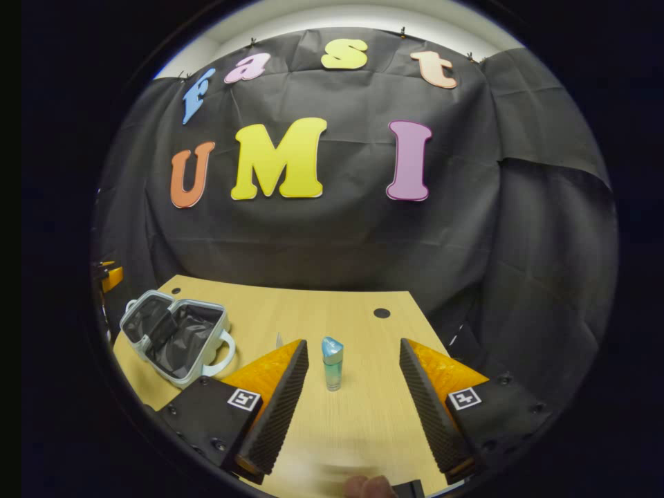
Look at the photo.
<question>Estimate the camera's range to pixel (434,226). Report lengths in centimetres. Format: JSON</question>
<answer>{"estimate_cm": 72.0}</answer>
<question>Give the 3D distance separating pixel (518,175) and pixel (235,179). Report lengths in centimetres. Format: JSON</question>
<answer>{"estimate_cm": 98.9}</answer>
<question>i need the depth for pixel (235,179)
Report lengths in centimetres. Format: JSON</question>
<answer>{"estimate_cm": 70.6}</answer>
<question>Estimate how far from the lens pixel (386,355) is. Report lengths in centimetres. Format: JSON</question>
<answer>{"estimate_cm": 46.3}</answer>
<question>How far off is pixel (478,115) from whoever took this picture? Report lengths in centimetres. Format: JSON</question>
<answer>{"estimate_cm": 58.7}</answer>
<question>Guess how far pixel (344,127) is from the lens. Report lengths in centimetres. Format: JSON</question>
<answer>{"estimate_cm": 63.6}</answer>
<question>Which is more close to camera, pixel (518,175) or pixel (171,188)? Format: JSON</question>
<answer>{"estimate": "pixel (518,175)"}</answer>
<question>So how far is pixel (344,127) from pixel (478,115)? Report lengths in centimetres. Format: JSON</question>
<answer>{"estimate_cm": 53.2}</answer>
